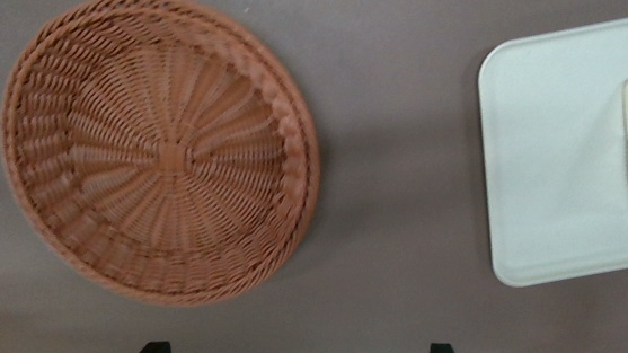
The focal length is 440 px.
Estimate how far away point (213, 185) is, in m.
0.453
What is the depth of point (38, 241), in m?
0.486
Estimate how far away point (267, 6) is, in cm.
40.8
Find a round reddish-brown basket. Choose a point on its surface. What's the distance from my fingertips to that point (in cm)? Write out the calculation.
Where the fingertips would meet: at (304, 349), depth ≈ 16.3 cm
Round reddish-brown basket: at (159, 135), depth ≈ 43.5 cm
Ahead = object depth - fingertip depth = 43.5 - 16.3 = 27.2 cm
Right of the fingertips ≈ -16.5 cm
Down from the fingertips ≈ -12.5 cm
Distance = √(ahead² + right² + down²) = √(27.2² + (-16.5)² + (-12.5)²) = 34.2 cm
